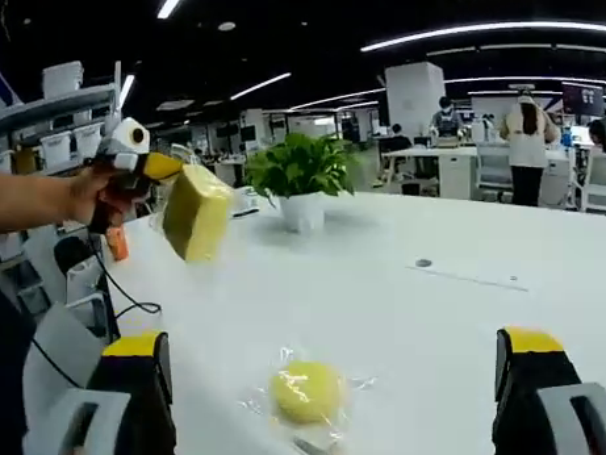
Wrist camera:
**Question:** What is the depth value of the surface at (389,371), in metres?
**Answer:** Around 0.323 metres.

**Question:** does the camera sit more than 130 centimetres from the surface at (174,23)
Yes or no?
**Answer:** Yes

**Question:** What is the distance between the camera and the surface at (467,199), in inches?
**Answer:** Approximately 109.0 inches.

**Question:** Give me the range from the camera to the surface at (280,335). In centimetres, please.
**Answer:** Roughly 43.7 centimetres from the viewpoint.

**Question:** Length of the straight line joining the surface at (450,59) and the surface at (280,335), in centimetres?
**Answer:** It comes to 589.8 centimetres.

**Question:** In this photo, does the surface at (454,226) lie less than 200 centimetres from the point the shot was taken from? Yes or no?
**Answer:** Yes

